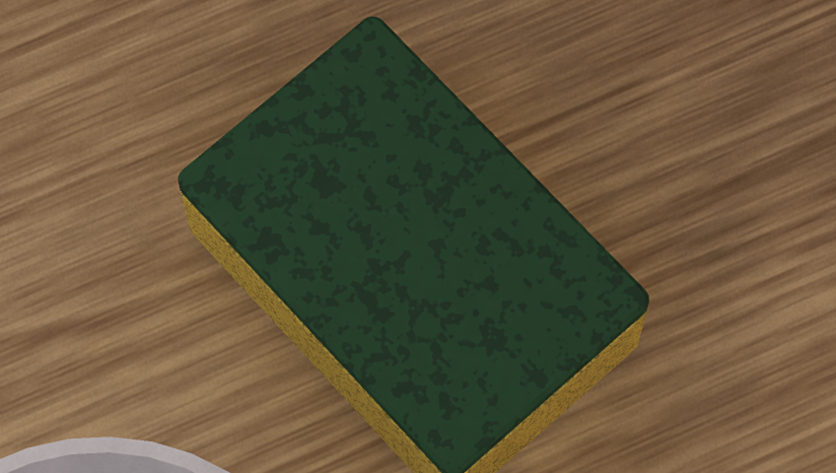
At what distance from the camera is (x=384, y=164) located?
60.4cm

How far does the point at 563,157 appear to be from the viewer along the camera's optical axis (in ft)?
2.104

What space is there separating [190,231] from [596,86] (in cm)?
10.1

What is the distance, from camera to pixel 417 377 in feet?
1.931

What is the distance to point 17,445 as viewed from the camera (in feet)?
2.033

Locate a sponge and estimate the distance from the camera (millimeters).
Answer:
(412, 256), 597 millimeters

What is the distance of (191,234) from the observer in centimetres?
63.6

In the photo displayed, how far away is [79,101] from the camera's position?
0.646 metres

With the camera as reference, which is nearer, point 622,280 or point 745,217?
point 622,280

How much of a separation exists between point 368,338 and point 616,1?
115 mm

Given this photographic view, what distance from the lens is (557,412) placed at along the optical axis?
614 millimetres

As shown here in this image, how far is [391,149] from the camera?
1.985ft

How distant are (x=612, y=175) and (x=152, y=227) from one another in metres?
0.107

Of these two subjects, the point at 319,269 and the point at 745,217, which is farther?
the point at 745,217

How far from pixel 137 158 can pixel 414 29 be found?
0.072 metres

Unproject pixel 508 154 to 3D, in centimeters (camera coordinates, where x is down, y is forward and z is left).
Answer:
(-1.8, 60.5, -2.0)

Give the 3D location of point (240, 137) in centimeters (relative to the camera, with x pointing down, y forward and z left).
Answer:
(-2.2, 60.6, 3.9)
